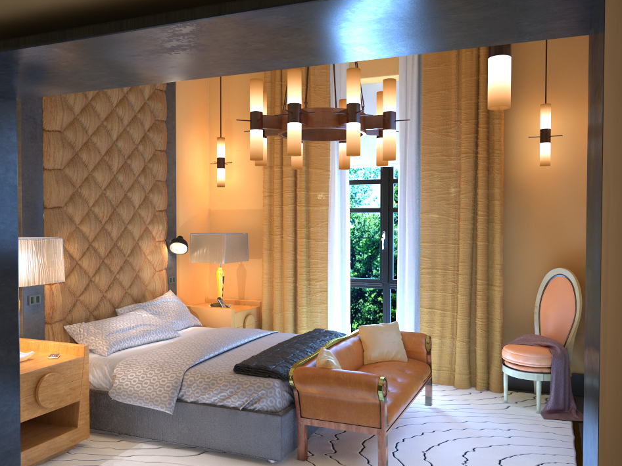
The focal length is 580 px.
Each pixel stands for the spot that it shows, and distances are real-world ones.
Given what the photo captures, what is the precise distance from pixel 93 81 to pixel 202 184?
4.11 m

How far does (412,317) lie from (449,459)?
1.95 m

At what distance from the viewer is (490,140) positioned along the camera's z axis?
5.33 metres

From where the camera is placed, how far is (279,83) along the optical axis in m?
6.06

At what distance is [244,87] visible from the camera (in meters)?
6.43

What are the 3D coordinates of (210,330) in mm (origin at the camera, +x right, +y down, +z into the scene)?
(-871, 845, 5040)

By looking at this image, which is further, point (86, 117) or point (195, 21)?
point (86, 117)

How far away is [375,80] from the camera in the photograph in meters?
6.00

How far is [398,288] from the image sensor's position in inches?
225

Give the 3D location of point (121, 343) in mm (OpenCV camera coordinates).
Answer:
(-1455, 850, 4458)

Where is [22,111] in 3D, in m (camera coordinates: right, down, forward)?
(-2.09, -0.88, 4.20)

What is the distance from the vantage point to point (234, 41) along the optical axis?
1882 mm

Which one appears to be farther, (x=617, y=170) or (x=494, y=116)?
(x=494, y=116)

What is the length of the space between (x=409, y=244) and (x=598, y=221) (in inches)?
166

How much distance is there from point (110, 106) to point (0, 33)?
3.01 m

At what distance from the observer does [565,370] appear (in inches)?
186

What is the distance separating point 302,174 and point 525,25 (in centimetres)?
427

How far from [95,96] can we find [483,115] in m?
3.38

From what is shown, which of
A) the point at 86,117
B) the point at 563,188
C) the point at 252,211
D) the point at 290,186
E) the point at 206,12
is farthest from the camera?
the point at 252,211

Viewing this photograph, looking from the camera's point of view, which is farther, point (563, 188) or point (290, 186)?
point (290, 186)

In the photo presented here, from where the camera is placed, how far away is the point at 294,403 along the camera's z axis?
3.85 meters

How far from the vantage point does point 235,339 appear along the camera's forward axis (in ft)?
15.4

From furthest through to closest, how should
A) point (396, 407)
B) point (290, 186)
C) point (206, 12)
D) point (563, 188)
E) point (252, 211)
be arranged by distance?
point (252, 211), point (290, 186), point (563, 188), point (396, 407), point (206, 12)
